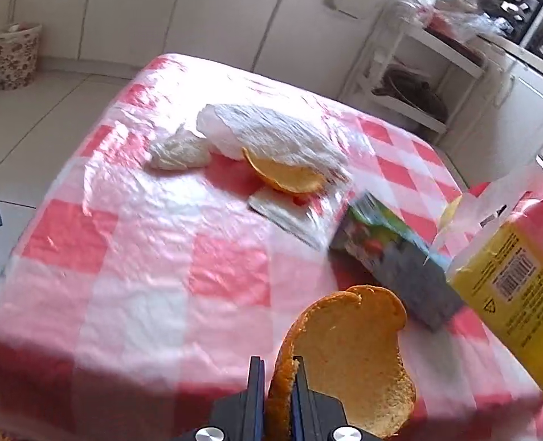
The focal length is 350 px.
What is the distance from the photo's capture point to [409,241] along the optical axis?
259 mm

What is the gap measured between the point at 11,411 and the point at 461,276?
0.847 ft

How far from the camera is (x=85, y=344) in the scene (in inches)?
6.06

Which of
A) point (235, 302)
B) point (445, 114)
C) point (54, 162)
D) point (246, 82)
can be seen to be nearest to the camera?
point (235, 302)

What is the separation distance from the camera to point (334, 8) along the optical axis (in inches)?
44.12

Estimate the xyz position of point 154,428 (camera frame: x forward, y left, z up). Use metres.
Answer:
(0.152, 0.062, -0.106)

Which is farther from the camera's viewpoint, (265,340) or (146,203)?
(146,203)

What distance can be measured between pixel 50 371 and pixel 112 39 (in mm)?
1429

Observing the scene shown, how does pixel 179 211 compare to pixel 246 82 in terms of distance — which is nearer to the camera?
pixel 179 211

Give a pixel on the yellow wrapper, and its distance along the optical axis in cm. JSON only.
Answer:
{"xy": [540, 285], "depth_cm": 13.8}

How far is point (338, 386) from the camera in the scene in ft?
0.366

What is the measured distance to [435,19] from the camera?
101.1 cm

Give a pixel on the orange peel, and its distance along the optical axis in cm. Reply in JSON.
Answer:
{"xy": [348, 358], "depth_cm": 11.8}

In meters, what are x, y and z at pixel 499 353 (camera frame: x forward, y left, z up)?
(0.262, -0.216, -0.115)

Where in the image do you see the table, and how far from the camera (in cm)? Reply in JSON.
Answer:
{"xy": [137, 273], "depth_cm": 20.1}

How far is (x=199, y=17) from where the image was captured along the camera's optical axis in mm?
1167

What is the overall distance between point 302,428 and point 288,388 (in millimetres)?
23

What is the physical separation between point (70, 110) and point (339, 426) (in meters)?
1.302

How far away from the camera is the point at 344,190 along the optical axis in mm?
361

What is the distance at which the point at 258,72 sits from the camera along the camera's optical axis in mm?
1337
